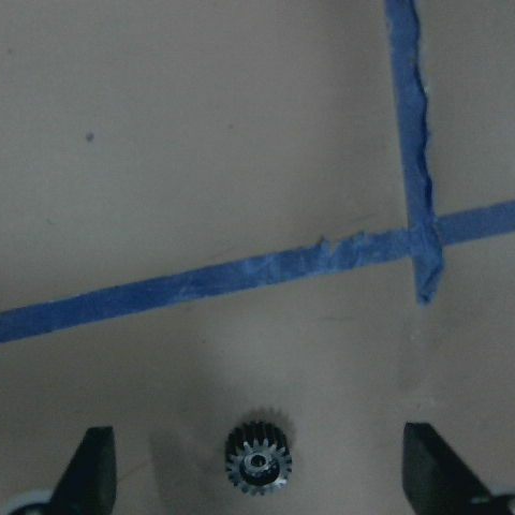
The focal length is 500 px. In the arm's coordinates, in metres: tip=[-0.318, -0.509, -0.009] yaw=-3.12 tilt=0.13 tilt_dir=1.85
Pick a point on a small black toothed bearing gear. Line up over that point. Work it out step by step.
Small black toothed bearing gear: pixel (259, 458)
Where the gripper would land: (253, 423)
Gap right in the image: about 0.002 m
Gap up in the image: about -0.011 m
Image right, in the arm's axes = (cos(yaw), sin(yaw)) = (cos(-3.12), sin(-3.12)) = (-1.000, -0.022)
Image up, in the arm's axes = (-sin(yaw), cos(yaw)) = (0.022, -1.000)
Move = gap right * image right + gap up * image up = 0.002 * (-1.000, -0.022) + (-0.011) * (0.022, -1.000) = (-0.002, 0.011) m
New position = tip + move = (-0.318, -0.509) + (-0.002, 0.011) = (-0.320, -0.498) m
Distance to move = sqrt((-0.002)^2 + 0.011^2) = 0.011 m
Already lined up (within 0.02 m)? 0.011 < 0.02, so yes
